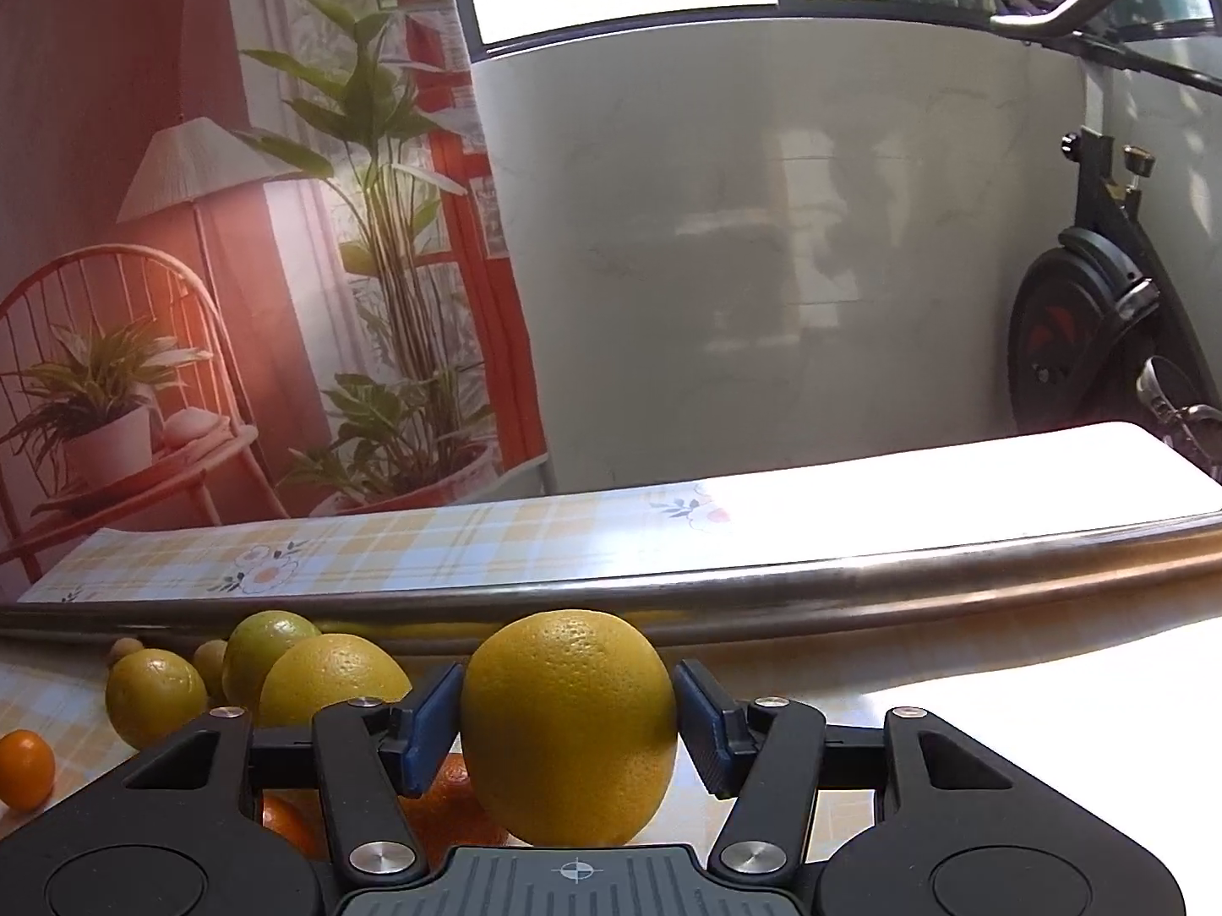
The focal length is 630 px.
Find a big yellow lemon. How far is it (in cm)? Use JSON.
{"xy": [569, 730], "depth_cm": 11.3}
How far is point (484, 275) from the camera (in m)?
0.991
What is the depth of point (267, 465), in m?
0.877
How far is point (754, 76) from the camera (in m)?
0.944
